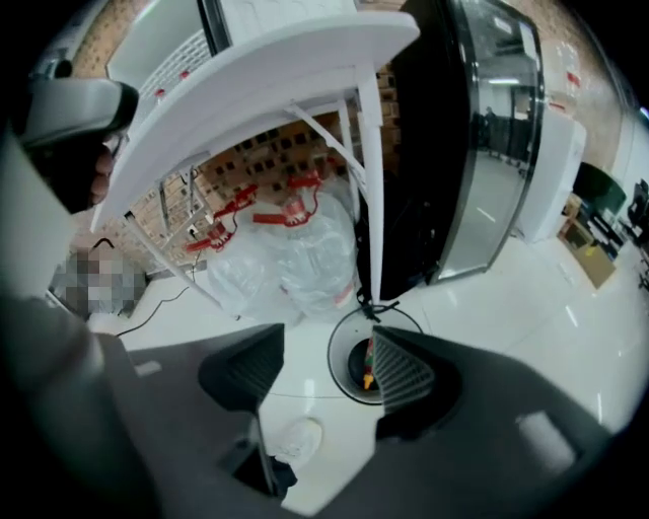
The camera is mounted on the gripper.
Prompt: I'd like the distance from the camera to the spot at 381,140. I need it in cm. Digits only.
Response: 56.7

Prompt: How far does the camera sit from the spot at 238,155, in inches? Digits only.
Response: 23.8

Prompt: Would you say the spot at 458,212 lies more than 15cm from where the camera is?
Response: yes

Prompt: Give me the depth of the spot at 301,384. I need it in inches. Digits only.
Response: 19.6

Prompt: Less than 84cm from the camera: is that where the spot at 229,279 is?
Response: yes

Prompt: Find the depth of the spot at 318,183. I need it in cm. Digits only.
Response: 37.8

